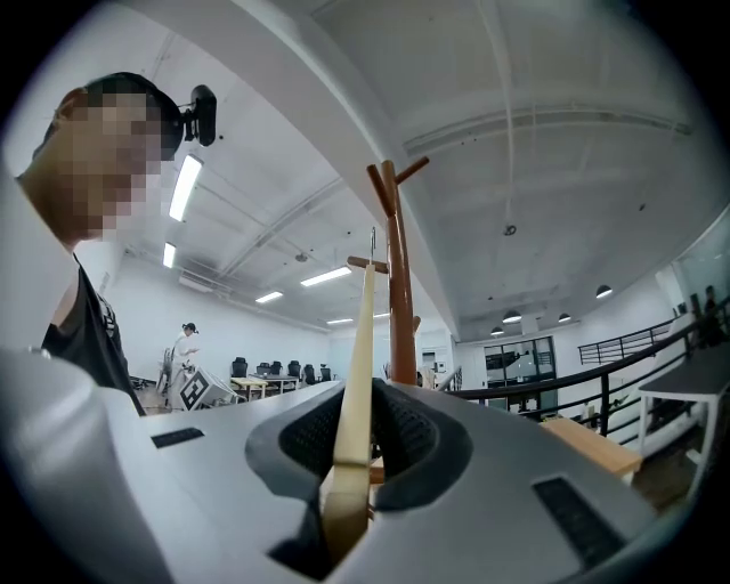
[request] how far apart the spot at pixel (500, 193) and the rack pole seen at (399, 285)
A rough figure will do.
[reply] 299cm
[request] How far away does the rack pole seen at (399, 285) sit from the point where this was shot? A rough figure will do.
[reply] 24cm
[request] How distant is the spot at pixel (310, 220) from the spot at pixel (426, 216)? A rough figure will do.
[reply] 195cm
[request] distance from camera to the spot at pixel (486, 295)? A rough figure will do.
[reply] 480cm
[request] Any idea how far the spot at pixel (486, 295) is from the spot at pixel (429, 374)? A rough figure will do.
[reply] 326cm
